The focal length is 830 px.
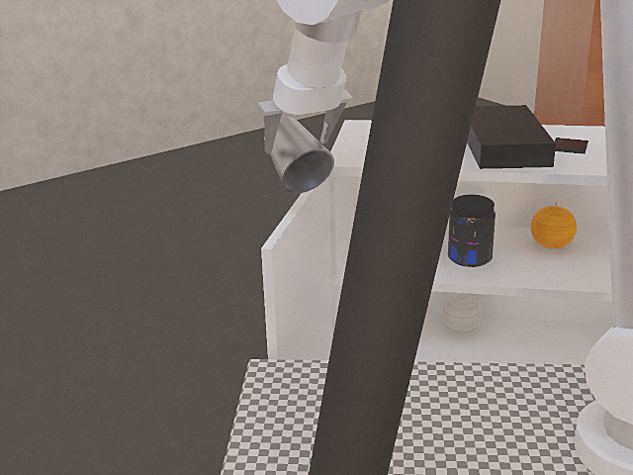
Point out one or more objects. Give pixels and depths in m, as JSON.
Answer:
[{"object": "cup", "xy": [305, 166], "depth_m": 1.154}]

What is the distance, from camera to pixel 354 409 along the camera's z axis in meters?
0.610

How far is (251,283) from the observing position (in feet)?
8.858

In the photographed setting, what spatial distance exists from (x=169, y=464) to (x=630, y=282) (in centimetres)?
136.2

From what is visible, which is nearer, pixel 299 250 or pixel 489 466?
pixel 489 466

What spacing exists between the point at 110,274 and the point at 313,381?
183.1 centimetres

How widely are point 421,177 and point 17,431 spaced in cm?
180.0

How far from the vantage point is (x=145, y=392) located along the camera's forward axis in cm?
218.1

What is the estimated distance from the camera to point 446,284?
4.564ft

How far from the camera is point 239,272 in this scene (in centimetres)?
277.0

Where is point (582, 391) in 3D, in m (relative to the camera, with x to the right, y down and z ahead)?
(0.334, 0.194, 1.050)

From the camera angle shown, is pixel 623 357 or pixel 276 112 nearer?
pixel 623 357

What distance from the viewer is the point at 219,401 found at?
2138 millimetres

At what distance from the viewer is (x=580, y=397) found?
40.93 inches

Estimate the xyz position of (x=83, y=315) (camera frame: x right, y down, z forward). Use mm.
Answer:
(-711, 237, 2547)

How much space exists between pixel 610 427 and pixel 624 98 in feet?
1.206

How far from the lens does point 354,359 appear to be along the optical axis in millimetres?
592

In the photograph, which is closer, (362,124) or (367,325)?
(367,325)
